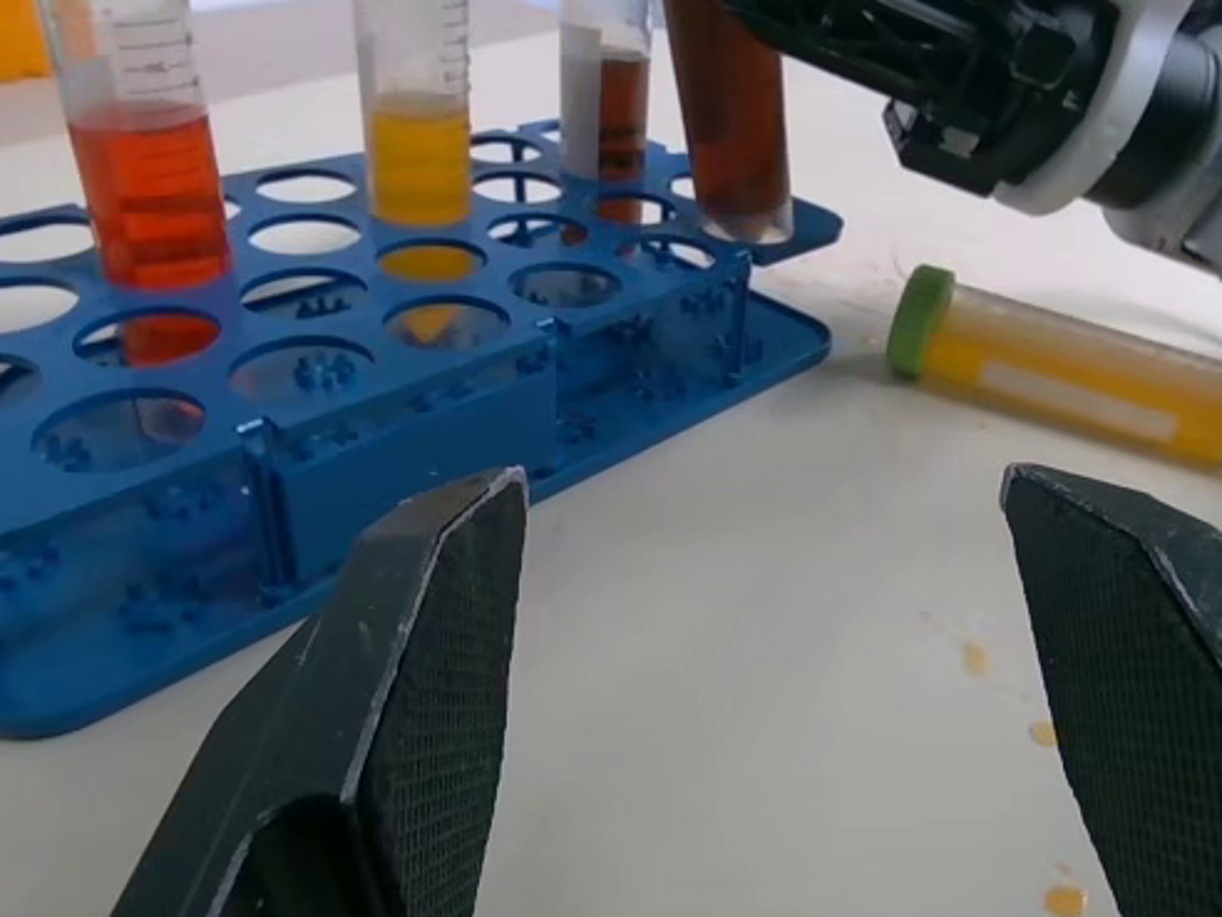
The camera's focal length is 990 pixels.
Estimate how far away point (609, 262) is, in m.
0.26
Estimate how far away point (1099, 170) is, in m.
0.25
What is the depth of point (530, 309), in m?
0.23
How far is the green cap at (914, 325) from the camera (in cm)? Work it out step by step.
Real span: about 3.2 cm
Endpoints: (896, 368), (938, 270)
Span in pixels = sqrt((938 - 896)^2 + (368 - 270)^2) = 107 px
Depth = focal length * real span / span in pixels = 990 * 3.2 / 107 = 29.6 cm
